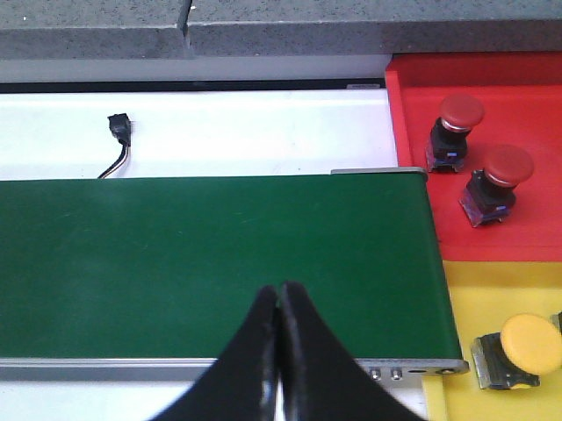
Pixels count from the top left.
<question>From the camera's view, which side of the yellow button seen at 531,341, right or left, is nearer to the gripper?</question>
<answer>Left.</answer>
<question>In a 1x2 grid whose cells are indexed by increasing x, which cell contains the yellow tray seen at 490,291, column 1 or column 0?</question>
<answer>Column 1.</answer>
